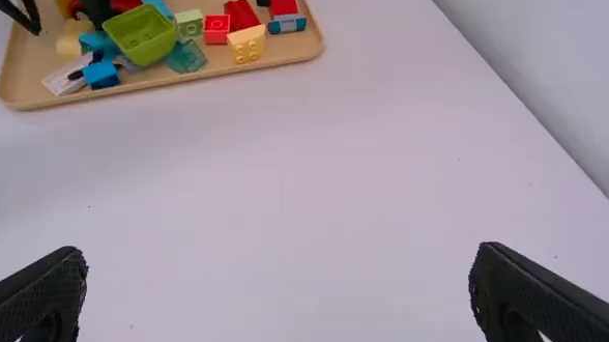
### Seen in this image, does the pale yellow block seen at (x=247, y=41) lie right or left of the gripper?
left

### Robot gripper question: is the red block seen at (x=216, y=25) more than 23 centimetres from the fingertips in a straight line? Write 1 for yes and 0 for no.
1

